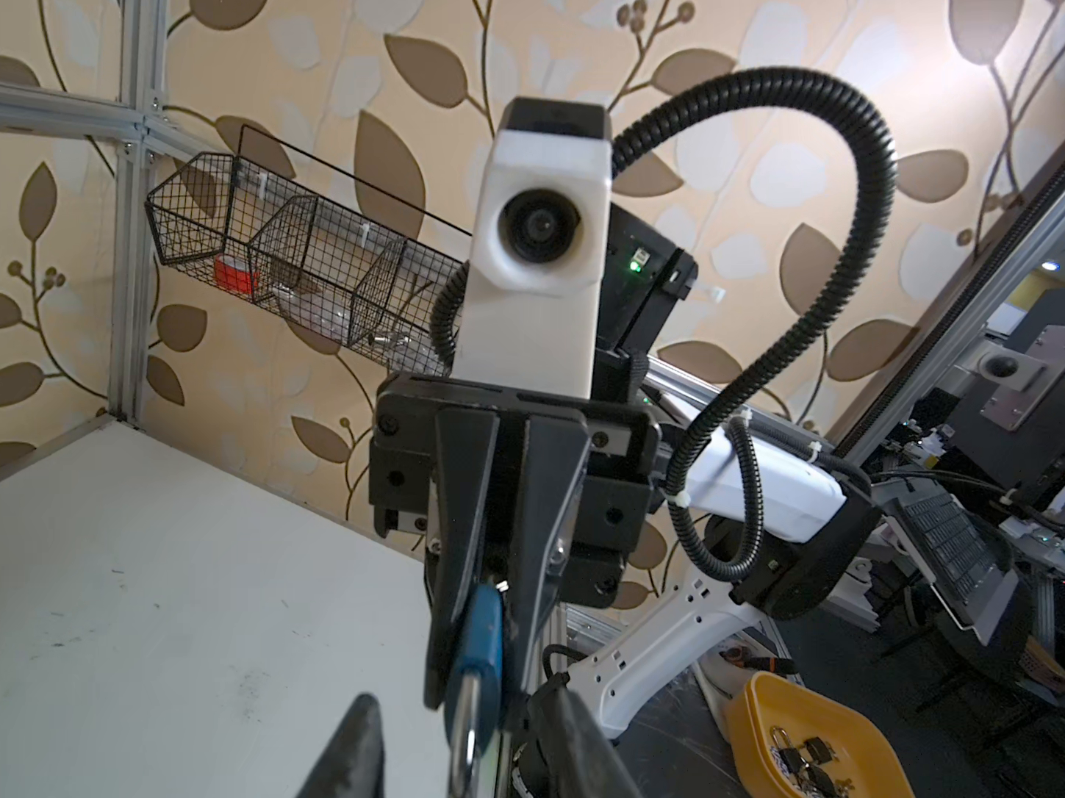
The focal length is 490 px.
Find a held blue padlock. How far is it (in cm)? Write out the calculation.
Position in the image: (481, 633)
Edges: (444, 716), (501, 718)
Size in pixels = √((501 - 444)² + (718 - 716)²) = 57 px
Physical size ≈ 1.1 cm
Distance from the camera = focal length · physical size / size in pixels = 490 · 1.1 / 57 = 9.5 cm
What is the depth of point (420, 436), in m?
0.168
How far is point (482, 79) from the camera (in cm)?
58.0
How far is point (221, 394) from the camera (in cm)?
82.3
